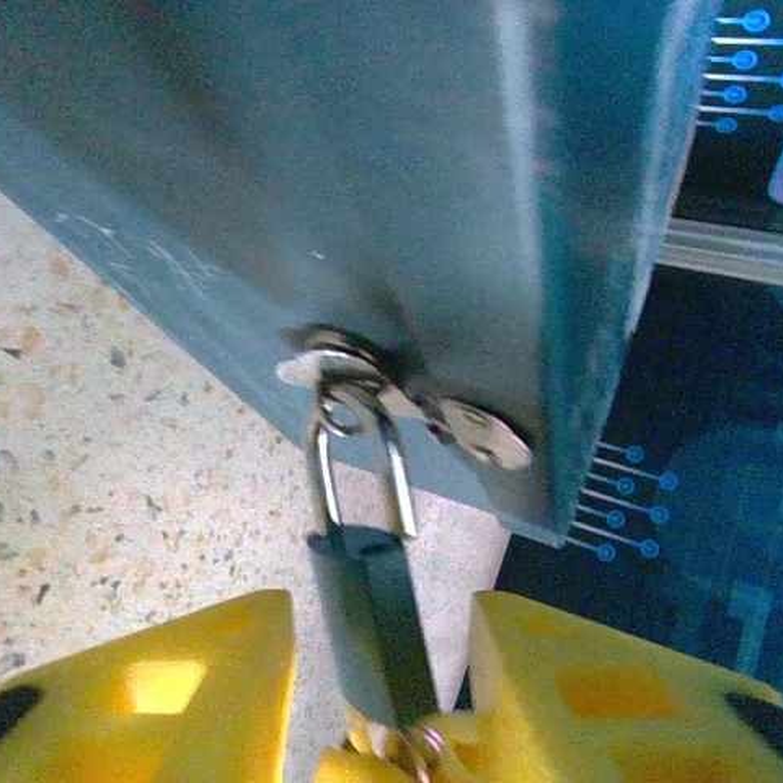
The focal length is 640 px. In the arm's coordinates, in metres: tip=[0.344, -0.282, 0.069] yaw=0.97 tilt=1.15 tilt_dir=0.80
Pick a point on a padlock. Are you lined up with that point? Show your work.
Padlock: at (364, 571)
Spot straight below the gripper: (380, 623)
Gap right in the image ≈ -0.001 m
Gap up in the image ≈ 0.014 m
Image right, in the arm's axes = (cos(yaw), sin(yaw)) = (cos(0.97), sin(0.97)) = (0.565, 0.825)
Image up, in the arm's axes = (-sin(yaw), cos(yaw)) = (-0.825, 0.565)
Move = gap right · image right + gap up · image up = -0.001 · (0.565, 0.825) + 0.014 · (-0.825, 0.565) = (-0.012, 0.007) m
Goal = tip + move = (0.344, -0.282) + (-0.012, 0.007) = (0.332, -0.275) m
Distance to move = √((-0.012)² + 0.007²) = 0.014 m
Lined up (within 0.02 m)? 0.014 < 0.02, so yes
